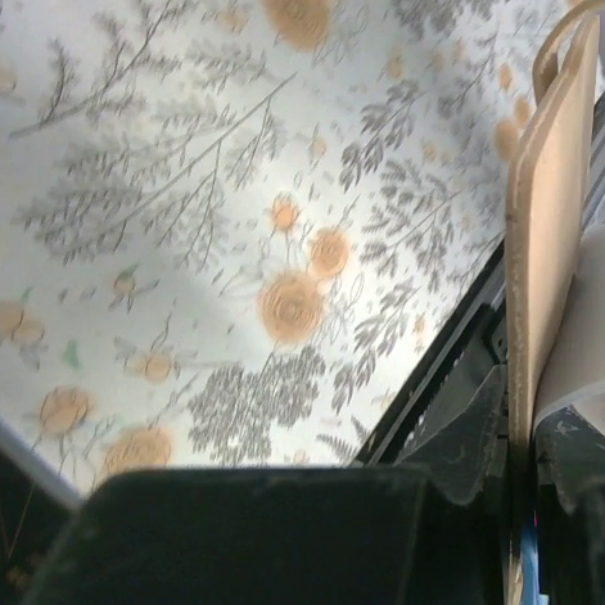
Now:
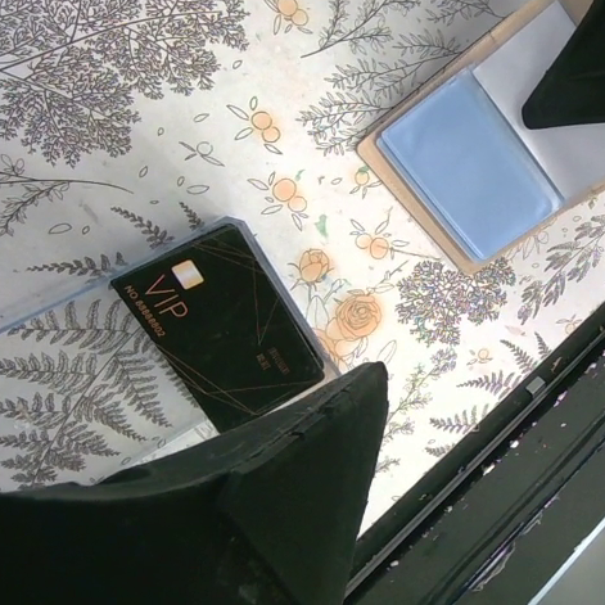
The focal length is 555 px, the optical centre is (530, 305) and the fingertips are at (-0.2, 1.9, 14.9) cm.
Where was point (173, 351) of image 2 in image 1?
out of view
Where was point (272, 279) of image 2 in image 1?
[2, 441]
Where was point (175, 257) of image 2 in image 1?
out of view
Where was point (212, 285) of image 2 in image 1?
out of view
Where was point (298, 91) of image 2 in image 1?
[10, 184]
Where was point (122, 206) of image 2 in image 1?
out of view
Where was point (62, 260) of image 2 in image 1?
out of view
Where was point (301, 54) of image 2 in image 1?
[9, 131]
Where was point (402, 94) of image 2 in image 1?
[170, 175]
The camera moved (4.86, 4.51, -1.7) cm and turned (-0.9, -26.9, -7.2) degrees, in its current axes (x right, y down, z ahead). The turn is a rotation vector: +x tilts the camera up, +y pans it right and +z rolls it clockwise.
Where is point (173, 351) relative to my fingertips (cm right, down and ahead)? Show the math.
Match in image 1: out of view, so can't triangulate
Depth ~ 24.4 cm
Right of the camera ~ -15.9 cm
Down from the camera ~ 2.1 cm
From the fingertips = (right, down, depth) - fingertips = (-15.9, 2.1, 24.4) - (-0.2, 1.9, 14.9) = (-15.7, 0.2, 9.5) cm
Between the fingers? no
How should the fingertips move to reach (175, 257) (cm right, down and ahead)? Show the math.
Match in image 1: out of view, so can't triangulate
Depth ~ 23.9 cm
Right of the camera ~ -15.5 cm
Down from the camera ~ -2.1 cm
From the fingertips = (right, down, depth) - fingertips = (-15.5, -2.1, 23.9) - (-0.2, 1.9, 14.9) = (-15.3, -4.0, 9.0) cm
Between the fingers? no
